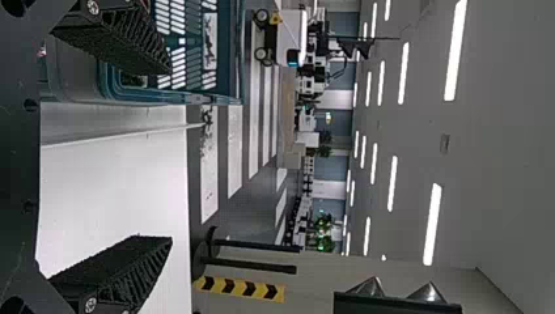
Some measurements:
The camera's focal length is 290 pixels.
Report the point-to-point distance between pixel (304, 198) and pixel (385, 196). Answer in m.
6.95 m.

Report the point-to-point distance between pixel (295, 267) and pixel (246, 28). Answer in m.
2.90 m.

Report the point-to-point distance between pixel (407, 166) and pixel (232, 237). Answer in m.
3.64 m.

Between pixel (295, 267) and pixel (407, 166), which is further from where the shot was taken?
Pixel (407, 166).

Does pixel (232, 237) lie beyond 2 m of the camera?
Yes.

Checking: how far is pixel (246, 28) from my camera right now? Answer in m.
3.61 m.

Checking: how far is pixel (422, 92) from my camera right now? Answer in m.
4.86 m.

distance camera pixel (385, 196)
Answer in m.
6.87 m.

